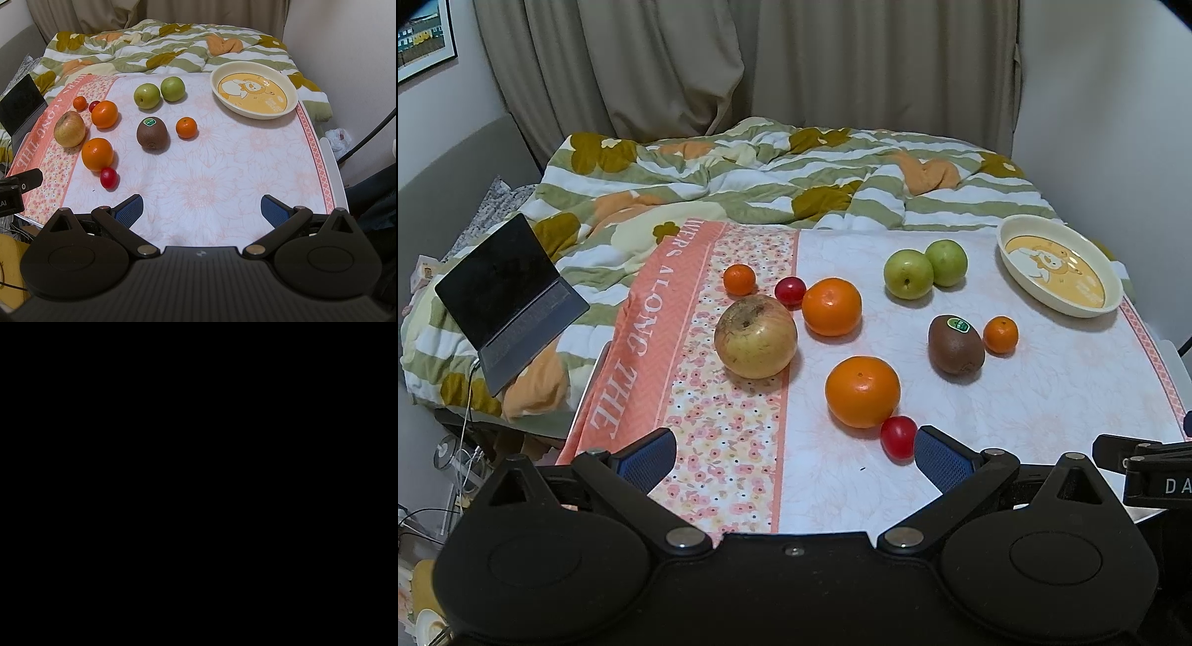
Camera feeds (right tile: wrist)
direct distance the open laptop @ (510, 298)–the large yellow apple @ (755, 337) ... 31.0 inches
the open laptop @ (510, 298) or the large yellow apple @ (755, 337) in front ... The large yellow apple
the large yellow apple @ (755, 337) width, estimated ... 2.7 inches
